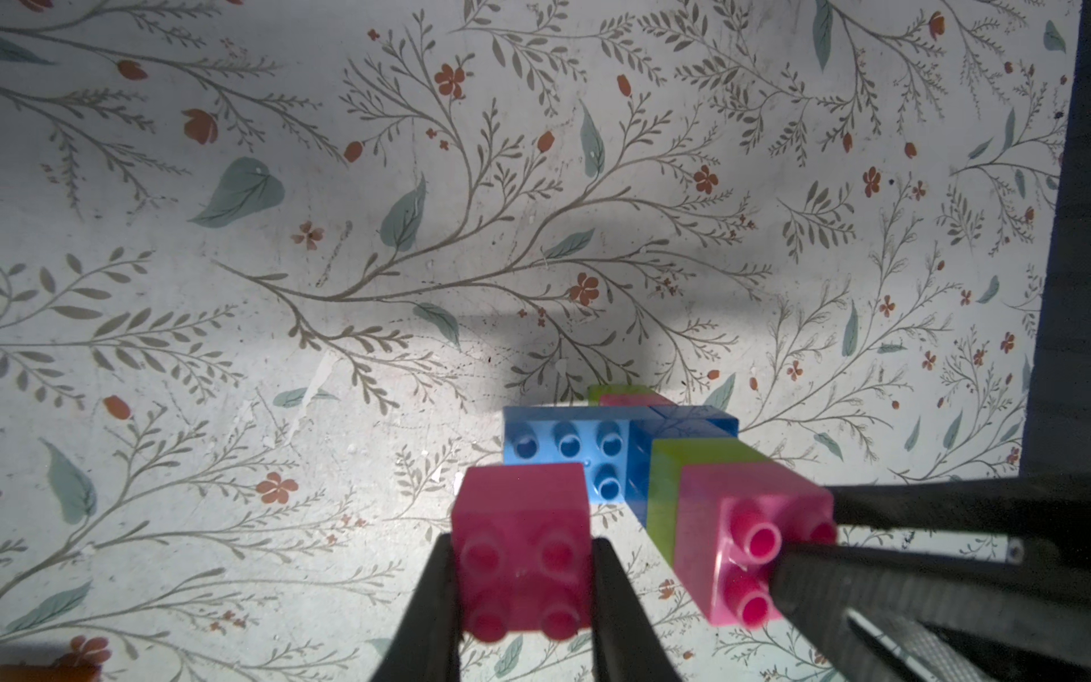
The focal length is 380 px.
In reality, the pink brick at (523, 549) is 0.03 m wide.
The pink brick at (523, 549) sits 0.08 m from the camera.
